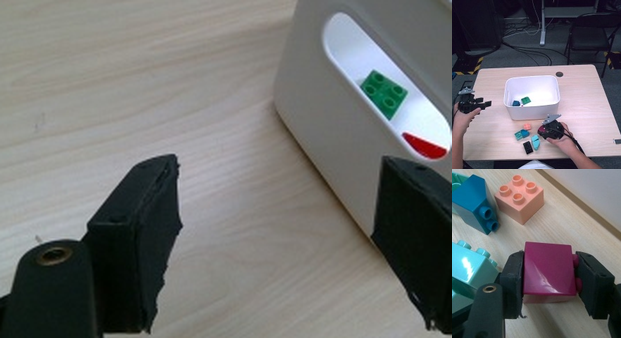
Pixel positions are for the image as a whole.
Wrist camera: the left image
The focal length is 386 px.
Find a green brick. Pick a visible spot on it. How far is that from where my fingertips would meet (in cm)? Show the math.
Where the fingertips would meet: at (278, 192), depth ≈ 11.4 cm
Green brick: at (385, 92), depth ≈ 29.0 cm
Forward = object depth - fingertip depth = 29.0 - 11.4 = 17.6 cm
Right of the fingertips ≈ 9.6 cm
Down from the fingertips ≈ -6.3 cm
Straight-line distance = √(forward² + right² + down²) = √(17.6² + 9.6² + (-6.3)²) = 21.0 cm
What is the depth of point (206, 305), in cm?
20.7
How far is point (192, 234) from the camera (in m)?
0.227
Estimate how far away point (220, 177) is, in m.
0.250
